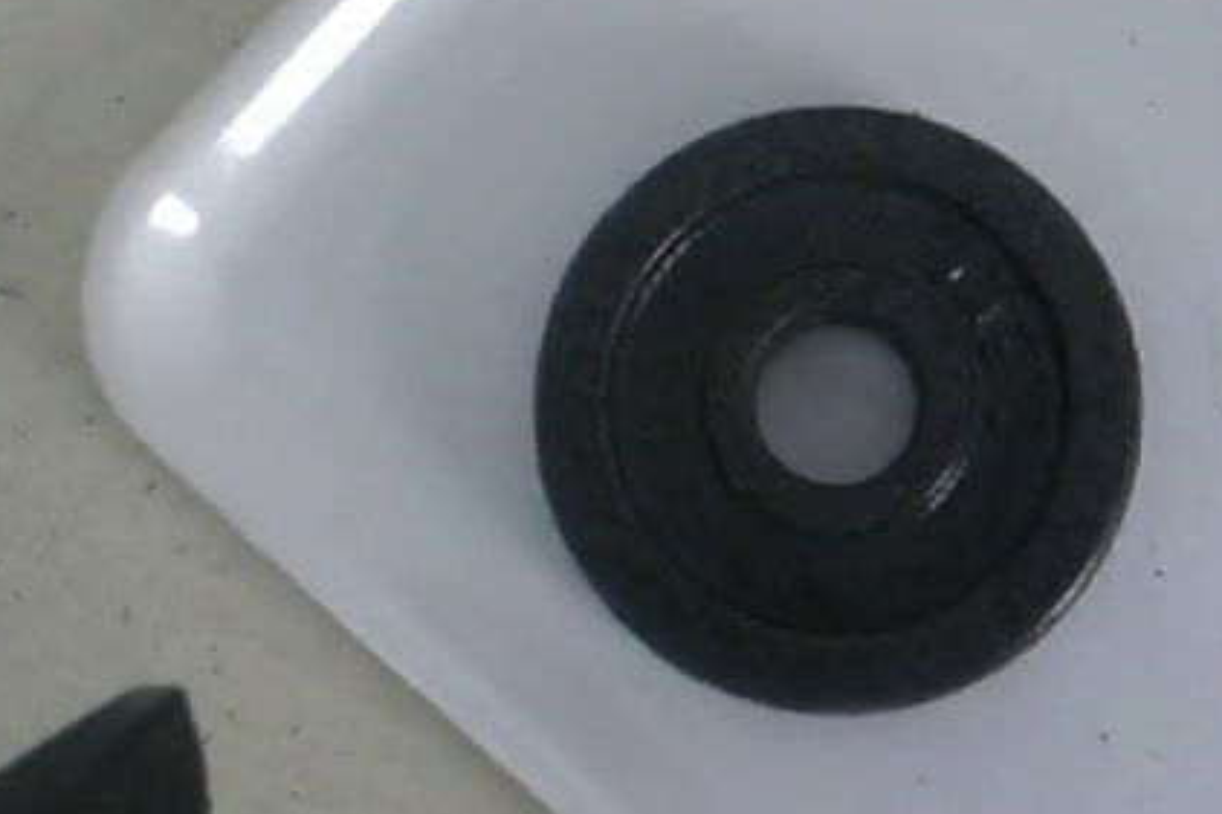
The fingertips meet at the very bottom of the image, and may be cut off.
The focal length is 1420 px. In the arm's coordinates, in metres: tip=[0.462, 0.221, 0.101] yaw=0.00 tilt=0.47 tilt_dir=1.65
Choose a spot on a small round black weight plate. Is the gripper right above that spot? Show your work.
Small round black weight plate: pixel (806, 595)
Going straight down, the gripper lands at: (800, 691)
Offset right in the image ≈ 0.000 m
Offset up in the image ≈ 0.014 m
Image right, in the arm's axes = (cos(yaw), sin(yaw)) = (cos(0.00), sin(0.00)) = (1.000, 0.000)
Image up, in the arm's axes = (-sin(yaw), cos(yaw)) = (0.000, 1.000)
Move = offset right × image right + offset up × image up = 0.000 × (1.000, 0.000) + 0.014 × (0.000, 1.000) = (0.000, 0.014) m
Goal = tip + move = (0.462, 0.221) + (0.000, 0.014) = (0.462, 0.235) m
Distance to move = √(0.000² + 0.014²) = 0.014 m
Lined up (within 0.02 m)? 0.014 < 0.02, so yes
